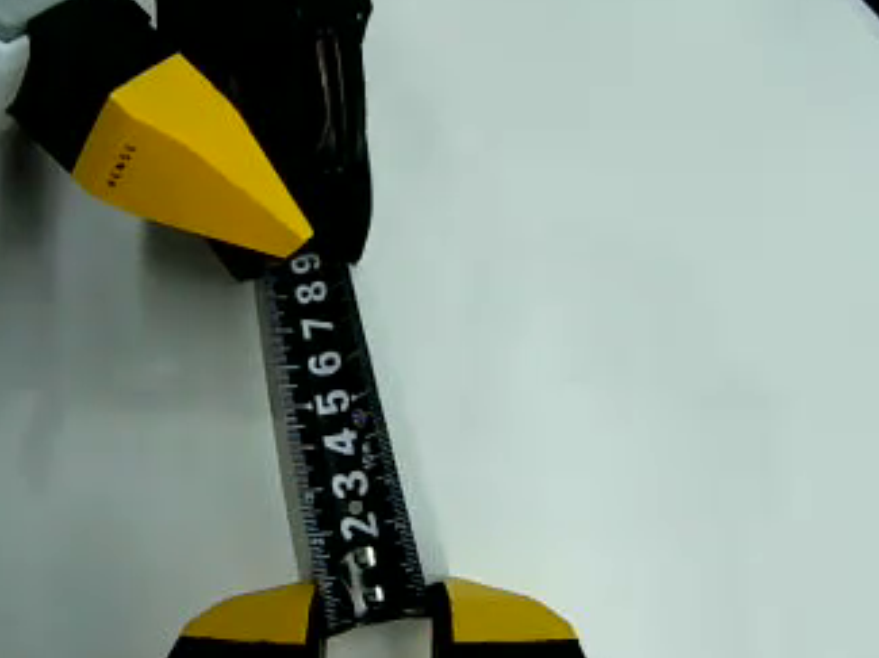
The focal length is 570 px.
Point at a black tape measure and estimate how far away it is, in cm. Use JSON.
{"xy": [334, 442], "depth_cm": 11.9}
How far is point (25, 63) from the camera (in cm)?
9.4
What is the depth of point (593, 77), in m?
0.188
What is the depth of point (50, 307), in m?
0.152
